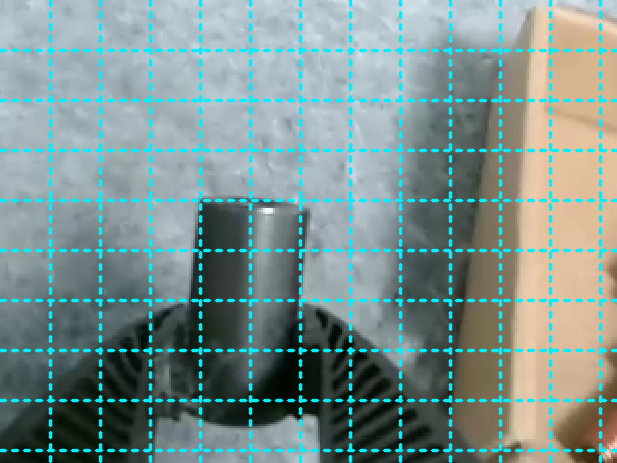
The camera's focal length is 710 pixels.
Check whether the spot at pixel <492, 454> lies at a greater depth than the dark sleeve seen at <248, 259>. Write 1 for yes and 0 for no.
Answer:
1
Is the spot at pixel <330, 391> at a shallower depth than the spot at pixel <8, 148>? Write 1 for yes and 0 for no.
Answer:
1
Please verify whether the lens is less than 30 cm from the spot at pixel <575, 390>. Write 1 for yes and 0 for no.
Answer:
1
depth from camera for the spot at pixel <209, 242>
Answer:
11.3 cm
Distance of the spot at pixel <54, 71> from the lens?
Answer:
22.6 cm
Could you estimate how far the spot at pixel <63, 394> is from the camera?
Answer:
9.8 cm
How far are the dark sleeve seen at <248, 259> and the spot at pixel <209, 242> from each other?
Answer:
0.7 cm
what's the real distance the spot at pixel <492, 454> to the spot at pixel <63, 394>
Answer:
9.4 cm
